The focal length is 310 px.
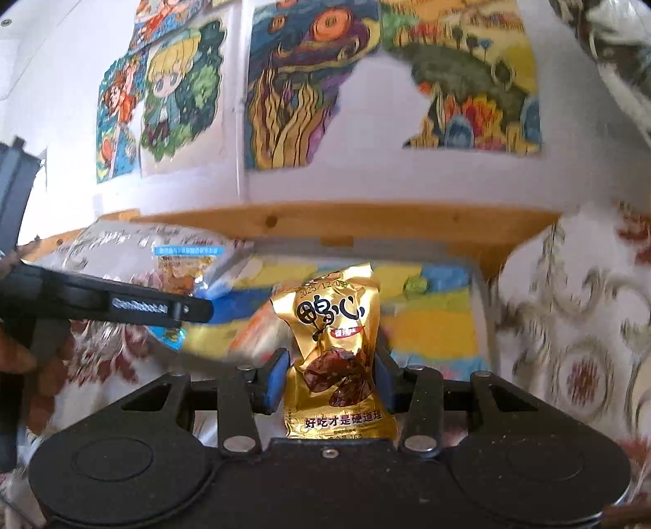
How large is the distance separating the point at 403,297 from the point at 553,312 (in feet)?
0.622

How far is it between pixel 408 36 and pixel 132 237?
1.834 feet

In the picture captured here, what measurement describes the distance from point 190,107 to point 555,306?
715 millimetres

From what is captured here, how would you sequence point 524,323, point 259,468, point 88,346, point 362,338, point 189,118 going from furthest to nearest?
1. point 189,118
2. point 88,346
3. point 524,323
4. point 362,338
5. point 259,468

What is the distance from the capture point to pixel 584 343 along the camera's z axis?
18.4cm

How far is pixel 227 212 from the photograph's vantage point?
512 mm

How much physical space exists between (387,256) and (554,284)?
24.1 centimetres

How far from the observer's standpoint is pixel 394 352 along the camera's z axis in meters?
0.277

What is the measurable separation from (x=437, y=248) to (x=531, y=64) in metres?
0.378

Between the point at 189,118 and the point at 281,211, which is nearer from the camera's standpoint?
the point at 281,211

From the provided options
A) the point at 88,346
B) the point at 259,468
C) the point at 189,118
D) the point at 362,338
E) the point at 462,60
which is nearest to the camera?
the point at 259,468

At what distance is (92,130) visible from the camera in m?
0.683

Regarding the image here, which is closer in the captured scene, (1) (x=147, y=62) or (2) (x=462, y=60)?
(2) (x=462, y=60)

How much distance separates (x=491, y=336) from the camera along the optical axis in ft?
0.812

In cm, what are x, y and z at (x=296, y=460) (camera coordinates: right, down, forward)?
(-0.6, 3.7, 5.0)

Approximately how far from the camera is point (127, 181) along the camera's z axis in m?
0.665

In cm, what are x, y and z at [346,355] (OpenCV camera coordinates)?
(1.0, 4.1, 13.6)

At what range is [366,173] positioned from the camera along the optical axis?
0.496m

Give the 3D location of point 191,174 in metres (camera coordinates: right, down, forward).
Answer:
(-0.286, -0.194, 0.597)

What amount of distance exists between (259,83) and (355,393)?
568 mm

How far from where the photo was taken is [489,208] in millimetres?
385

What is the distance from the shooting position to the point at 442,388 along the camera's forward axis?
0.077 metres

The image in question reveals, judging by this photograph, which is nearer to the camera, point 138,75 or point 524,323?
point 524,323
